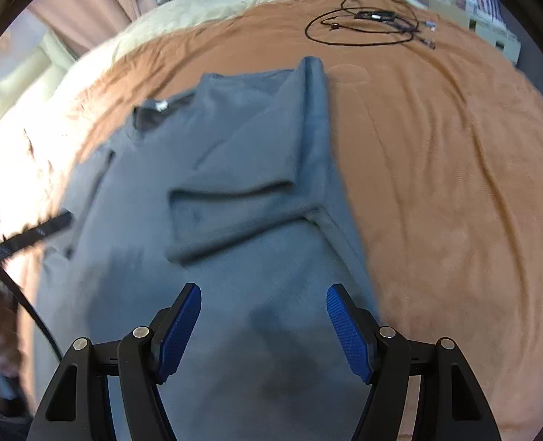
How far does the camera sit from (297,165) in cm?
19.4

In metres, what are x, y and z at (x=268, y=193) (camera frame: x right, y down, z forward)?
(-0.002, -0.022, 0.194)

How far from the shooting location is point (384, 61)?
0.26 m

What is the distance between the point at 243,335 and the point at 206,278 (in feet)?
0.19

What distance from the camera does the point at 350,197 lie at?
19.1 cm

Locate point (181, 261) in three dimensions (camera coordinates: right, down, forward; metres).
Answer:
(-0.081, 0.036, 0.198)

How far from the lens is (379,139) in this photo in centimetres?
20.7

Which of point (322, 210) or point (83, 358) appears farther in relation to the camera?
point (322, 210)

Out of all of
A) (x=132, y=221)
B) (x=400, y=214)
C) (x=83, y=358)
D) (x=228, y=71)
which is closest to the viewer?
(x=83, y=358)

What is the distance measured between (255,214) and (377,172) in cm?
11.5

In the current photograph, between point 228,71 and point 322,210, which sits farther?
point 228,71

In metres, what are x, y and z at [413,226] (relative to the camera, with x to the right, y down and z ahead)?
(0.114, 0.003, 0.164)

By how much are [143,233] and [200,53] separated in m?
0.45

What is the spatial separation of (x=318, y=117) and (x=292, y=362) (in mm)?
218

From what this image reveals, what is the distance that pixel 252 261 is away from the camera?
17.8 cm

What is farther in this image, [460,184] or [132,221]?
[132,221]

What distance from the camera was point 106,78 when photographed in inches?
19.74

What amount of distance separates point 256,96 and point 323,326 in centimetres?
26.1

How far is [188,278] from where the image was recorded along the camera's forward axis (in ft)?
0.62

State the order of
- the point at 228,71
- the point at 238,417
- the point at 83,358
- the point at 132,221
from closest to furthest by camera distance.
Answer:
the point at 83,358, the point at 238,417, the point at 132,221, the point at 228,71

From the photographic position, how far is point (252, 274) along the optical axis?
0.568 feet

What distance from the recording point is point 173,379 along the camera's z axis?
5.87 inches

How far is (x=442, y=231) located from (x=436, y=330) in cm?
7.9
